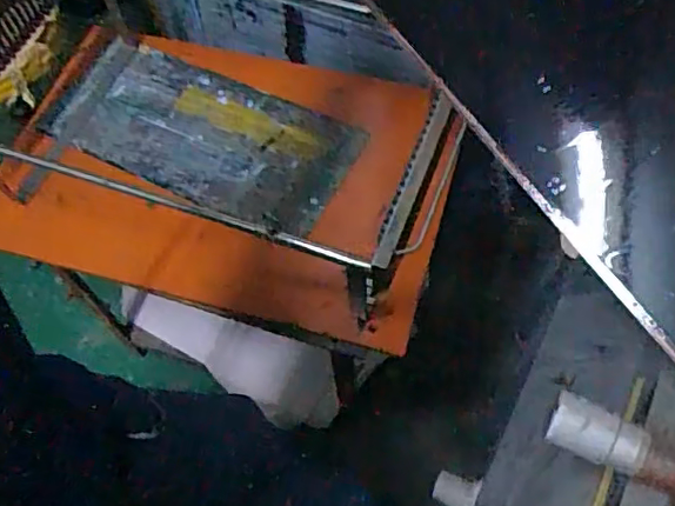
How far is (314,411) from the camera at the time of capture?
1301 mm

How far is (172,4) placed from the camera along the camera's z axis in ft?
4.454

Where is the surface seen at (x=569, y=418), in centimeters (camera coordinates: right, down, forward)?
(14.4, 10.2, 40.8)

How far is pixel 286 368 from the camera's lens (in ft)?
4.318

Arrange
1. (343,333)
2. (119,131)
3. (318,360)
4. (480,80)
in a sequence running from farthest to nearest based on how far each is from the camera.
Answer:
(318,360), (119,131), (343,333), (480,80)

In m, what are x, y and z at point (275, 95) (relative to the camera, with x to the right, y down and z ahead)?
(-0.109, -0.277, 1.163)

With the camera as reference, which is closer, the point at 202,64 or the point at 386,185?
the point at 386,185

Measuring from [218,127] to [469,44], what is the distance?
54.0 centimetres

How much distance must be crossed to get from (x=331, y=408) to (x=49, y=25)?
0.885 metres

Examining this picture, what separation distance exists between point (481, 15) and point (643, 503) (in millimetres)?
486

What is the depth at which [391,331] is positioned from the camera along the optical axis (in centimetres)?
90.7

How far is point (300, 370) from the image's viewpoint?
1312 millimetres

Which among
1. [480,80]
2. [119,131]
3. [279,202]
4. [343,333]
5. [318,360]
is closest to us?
[480,80]

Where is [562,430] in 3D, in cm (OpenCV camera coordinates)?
(14.0, 11.0, 40.9)

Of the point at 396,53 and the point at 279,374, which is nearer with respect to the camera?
the point at 396,53

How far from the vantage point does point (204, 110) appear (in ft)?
3.770

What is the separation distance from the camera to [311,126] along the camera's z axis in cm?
110.9

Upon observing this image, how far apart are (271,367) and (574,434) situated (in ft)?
3.134

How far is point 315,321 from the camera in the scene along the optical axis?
3.055 feet

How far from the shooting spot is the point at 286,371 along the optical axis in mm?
1315

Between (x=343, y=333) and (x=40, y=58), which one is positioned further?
(x=40, y=58)

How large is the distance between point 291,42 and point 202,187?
1.282 ft

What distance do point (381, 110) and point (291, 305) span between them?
1.249 ft
